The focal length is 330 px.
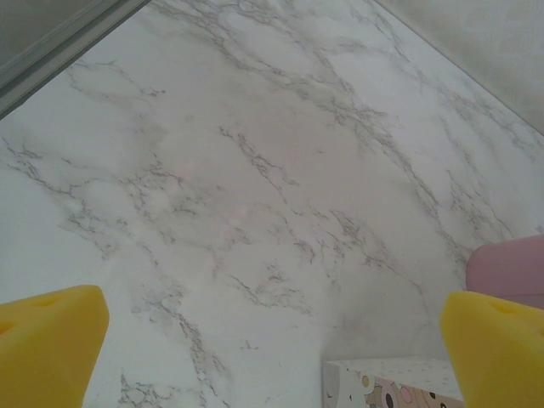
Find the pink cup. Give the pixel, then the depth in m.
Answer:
[510,268], 0.333 m

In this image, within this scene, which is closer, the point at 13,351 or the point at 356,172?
the point at 13,351

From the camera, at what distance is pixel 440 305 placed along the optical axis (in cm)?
35.2

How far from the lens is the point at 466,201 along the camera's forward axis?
1.351 feet

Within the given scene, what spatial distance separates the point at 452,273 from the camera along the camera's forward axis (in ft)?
1.215

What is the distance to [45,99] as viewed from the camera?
0.931 ft

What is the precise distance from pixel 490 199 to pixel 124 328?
1.467ft

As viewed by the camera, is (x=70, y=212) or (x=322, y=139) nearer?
(x=70, y=212)

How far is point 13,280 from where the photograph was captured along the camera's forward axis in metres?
0.238

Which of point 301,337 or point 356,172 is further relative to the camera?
point 356,172

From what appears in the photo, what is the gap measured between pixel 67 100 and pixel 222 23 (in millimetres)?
188

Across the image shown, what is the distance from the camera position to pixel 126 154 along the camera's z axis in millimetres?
292

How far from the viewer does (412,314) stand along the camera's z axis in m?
0.337

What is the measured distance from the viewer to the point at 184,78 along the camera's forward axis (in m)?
0.335

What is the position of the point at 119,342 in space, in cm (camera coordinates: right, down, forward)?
(-11.4, 10.5, 24.7)

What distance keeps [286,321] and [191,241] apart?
0.109m

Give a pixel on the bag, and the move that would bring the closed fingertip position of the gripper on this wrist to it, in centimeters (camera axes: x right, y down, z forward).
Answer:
(391, 387), offset (7.6, 8.7, 11.3)

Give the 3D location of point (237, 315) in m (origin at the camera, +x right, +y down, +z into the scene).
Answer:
(-0.028, 0.096, 0.281)

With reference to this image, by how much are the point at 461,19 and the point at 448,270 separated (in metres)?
0.360
